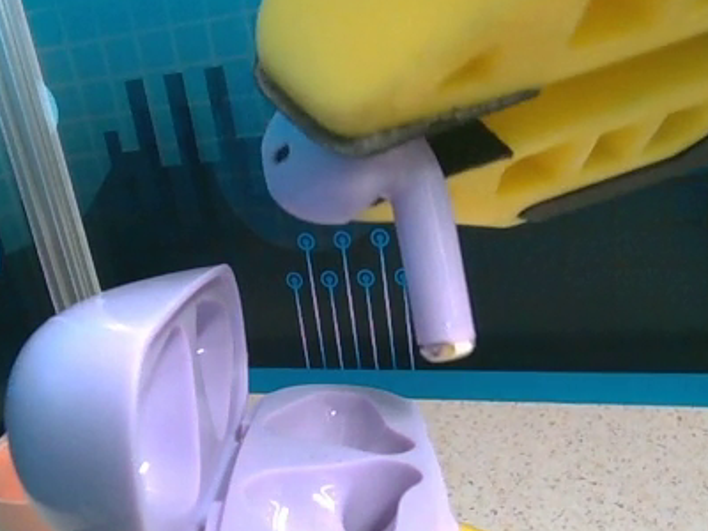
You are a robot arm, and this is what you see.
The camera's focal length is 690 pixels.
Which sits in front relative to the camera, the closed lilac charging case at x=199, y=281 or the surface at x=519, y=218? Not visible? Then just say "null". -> null
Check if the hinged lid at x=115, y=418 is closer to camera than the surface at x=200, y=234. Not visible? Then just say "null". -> Yep
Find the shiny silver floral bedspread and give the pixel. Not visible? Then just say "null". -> null
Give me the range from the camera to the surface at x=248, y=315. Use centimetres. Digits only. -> 71.5
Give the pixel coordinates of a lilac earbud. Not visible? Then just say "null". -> x=365, y=188
